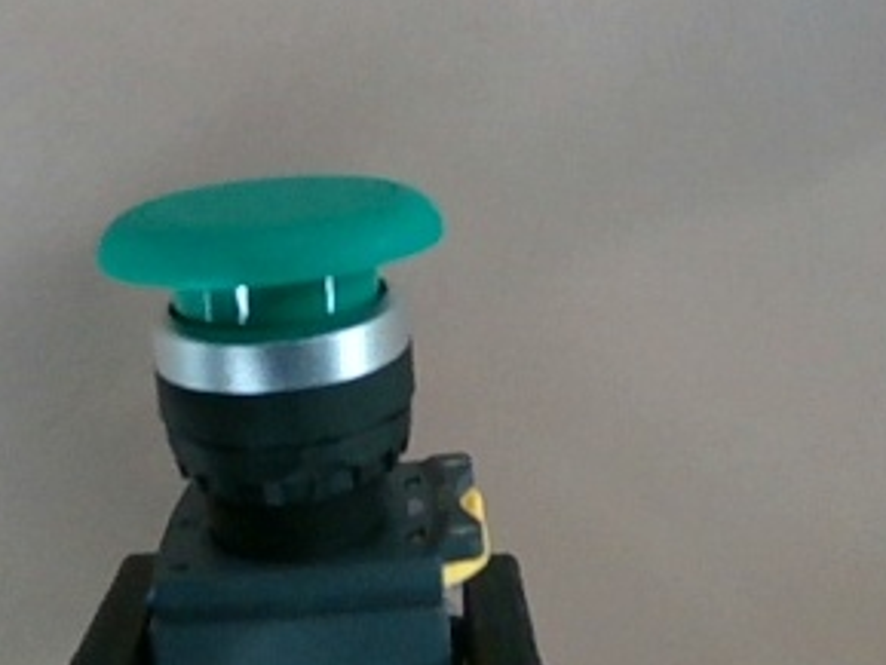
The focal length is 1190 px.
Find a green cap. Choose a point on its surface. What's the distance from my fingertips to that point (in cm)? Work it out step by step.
Where the fingertips would meet: pixel (318, 614), depth ≈ 16.4 cm
Green cap: pixel (271, 255), depth ≈ 12.9 cm
Ahead = object depth − fingertip depth = 12.9 − 16.4 = -3.5 cm
Right of the fingertips ≈ -0.3 cm
Down from the fingertips ≈ -5.2 cm
Total distance = √(ahead² + right² + down²) = √((-3.5)² + (-0.3)² + (-5.2)²) = 6.3 cm
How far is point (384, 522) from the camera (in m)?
0.139
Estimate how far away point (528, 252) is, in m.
0.283
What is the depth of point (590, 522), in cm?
30.0
